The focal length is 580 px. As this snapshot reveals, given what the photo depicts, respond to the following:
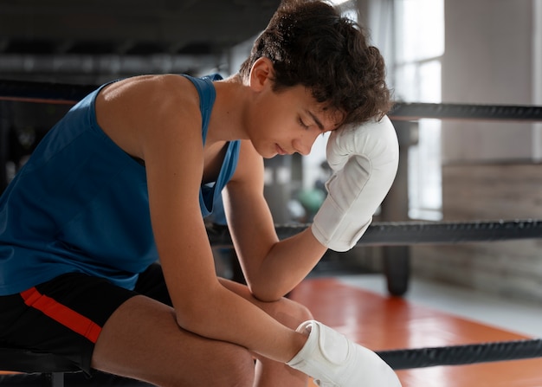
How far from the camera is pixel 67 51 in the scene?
6004 millimetres

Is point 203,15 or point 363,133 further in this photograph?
point 203,15

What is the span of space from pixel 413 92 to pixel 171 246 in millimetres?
4505

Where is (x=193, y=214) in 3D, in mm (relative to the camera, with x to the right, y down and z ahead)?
(-114, 31, 856)

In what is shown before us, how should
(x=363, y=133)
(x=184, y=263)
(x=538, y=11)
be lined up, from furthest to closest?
(x=538, y=11) > (x=363, y=133) > (x=184, y=263)

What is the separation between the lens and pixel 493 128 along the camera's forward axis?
3.96 m

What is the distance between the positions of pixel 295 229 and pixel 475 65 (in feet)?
10.6

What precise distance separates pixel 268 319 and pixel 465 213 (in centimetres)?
370

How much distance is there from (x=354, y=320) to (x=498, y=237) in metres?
1.55

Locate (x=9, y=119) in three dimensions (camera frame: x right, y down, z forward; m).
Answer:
(-2.13, -0.61, 4.75)

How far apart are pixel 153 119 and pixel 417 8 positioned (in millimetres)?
4687

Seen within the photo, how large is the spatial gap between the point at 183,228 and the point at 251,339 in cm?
19

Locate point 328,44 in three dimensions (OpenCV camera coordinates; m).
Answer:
(0.09, -0.23, 0.91)

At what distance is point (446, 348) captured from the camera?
1.34m

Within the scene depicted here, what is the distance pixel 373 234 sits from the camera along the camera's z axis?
1.37 m

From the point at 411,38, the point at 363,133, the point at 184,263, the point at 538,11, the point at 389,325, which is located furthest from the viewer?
the point at 411,38

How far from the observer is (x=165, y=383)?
2.76ft

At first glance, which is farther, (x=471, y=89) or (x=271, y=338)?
(x=471, y=89)

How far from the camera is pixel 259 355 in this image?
1.01 m

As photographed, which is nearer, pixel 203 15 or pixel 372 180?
pixel 372 180

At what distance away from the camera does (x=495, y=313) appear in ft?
10.6

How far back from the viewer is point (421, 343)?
247 centimetres

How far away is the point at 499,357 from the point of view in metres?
1.38
